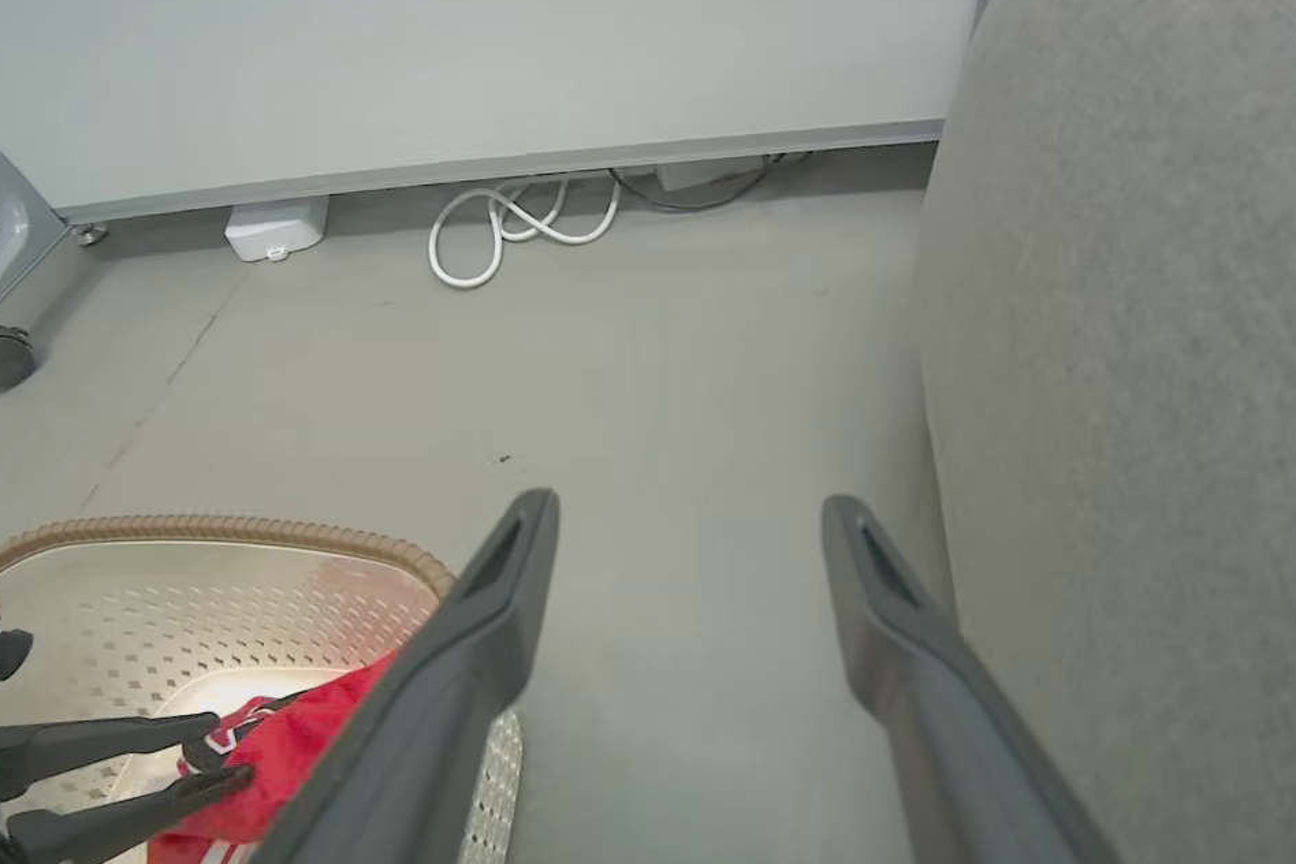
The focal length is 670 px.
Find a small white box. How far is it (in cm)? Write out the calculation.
Pixel: (272, 228)
Endpoints: (226, 236), (322, 225)
Span in the image = √((322 − 226)² + (236 − 225)²) = 97 px
True span ≈ 9.8 cm
Distance = focal length × true span ÷ span in the image = 670 × 9.8 ÷ 97 = 67.7 cm
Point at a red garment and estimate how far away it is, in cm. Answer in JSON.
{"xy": [272, 734], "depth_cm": 28.7}
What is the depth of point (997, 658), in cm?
22.5
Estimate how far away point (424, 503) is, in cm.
49.6
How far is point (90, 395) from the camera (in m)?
0.607
